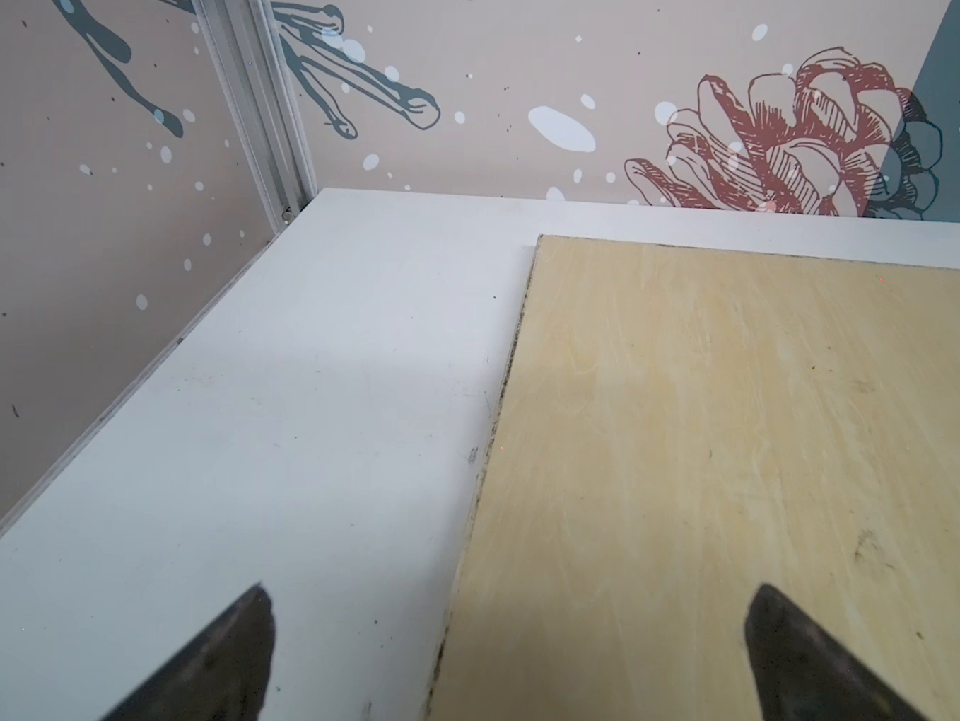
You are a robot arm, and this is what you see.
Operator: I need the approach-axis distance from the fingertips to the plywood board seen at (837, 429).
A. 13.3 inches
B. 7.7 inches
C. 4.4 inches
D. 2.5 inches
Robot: C
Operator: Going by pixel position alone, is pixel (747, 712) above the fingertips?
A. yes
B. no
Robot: B
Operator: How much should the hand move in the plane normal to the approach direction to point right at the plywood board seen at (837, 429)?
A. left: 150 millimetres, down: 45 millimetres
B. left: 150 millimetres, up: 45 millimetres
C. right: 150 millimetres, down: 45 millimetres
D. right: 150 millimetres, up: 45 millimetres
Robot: C
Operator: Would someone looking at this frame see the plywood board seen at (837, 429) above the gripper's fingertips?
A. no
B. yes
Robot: B
